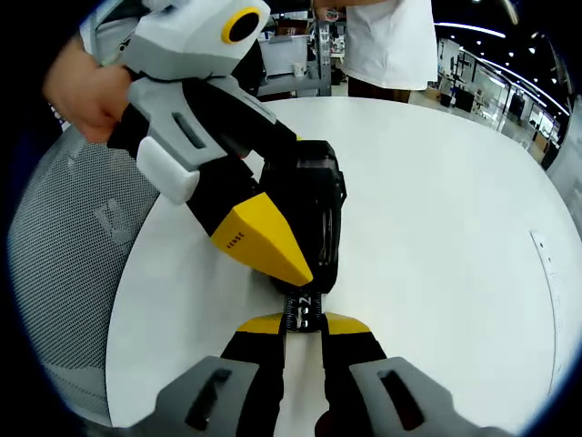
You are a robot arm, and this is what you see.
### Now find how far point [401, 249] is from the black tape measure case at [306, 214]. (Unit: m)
Roughly 0.109 meters

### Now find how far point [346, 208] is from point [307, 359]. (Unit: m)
Roughly 0.139 meters

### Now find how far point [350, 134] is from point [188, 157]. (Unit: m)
Roughly 0.282 meters

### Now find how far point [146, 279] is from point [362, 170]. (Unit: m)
Roughly 0.281 meters

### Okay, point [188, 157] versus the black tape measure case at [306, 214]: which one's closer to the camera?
Point [188, 157]

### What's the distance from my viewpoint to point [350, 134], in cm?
Roughly 28.4 centimeters

